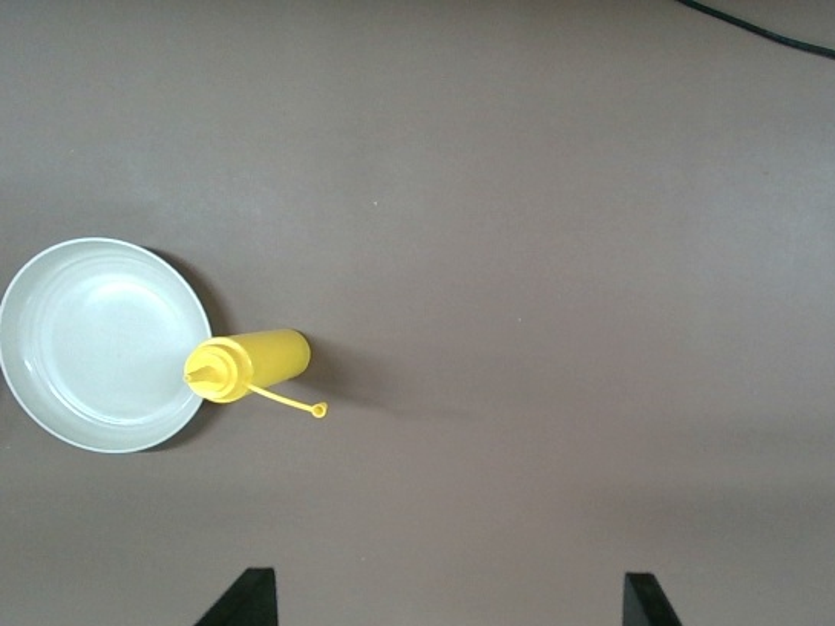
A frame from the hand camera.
The yellow squeeze bottle located at (230,368) sits 0.31 metres from the gripper's fingertips.
